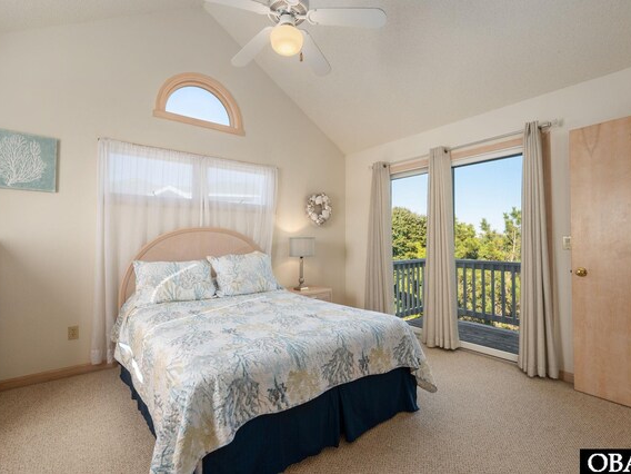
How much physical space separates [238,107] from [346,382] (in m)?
3.24

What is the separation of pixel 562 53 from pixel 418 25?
116cm

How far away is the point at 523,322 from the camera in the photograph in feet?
9.72

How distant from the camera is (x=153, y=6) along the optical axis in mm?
3126

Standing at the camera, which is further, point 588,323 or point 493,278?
point 493,278

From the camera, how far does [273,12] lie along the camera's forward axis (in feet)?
6.73

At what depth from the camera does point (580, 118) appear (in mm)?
2750

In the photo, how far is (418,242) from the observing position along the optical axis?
4452 mm

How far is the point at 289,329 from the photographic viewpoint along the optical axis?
75.0 inches

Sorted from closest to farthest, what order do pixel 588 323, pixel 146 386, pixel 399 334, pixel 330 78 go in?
pixel 146 386, pixel 399 334, pixel 588 323, pixel 330 78

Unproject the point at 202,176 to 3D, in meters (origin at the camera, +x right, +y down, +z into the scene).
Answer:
(-1.22, -0.65, 3.43)

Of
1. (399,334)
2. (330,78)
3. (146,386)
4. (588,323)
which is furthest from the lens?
(330,78)

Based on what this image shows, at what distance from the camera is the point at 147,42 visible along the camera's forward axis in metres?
3.17

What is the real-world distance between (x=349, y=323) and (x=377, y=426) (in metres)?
0.67

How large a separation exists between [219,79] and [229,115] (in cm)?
39

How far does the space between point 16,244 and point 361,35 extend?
11.6 ft

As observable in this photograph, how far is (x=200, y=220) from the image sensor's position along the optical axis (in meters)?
3.42

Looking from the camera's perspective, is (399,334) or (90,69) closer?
(399,334)

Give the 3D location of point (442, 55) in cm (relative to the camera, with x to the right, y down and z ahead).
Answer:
(117, -167, 298)

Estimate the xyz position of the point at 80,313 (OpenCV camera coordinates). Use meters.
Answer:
(-2.10, 0.68, 2.79)

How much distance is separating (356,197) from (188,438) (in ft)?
12.7

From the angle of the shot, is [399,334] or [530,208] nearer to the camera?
[399,334]

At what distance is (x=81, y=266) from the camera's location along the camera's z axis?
280cm
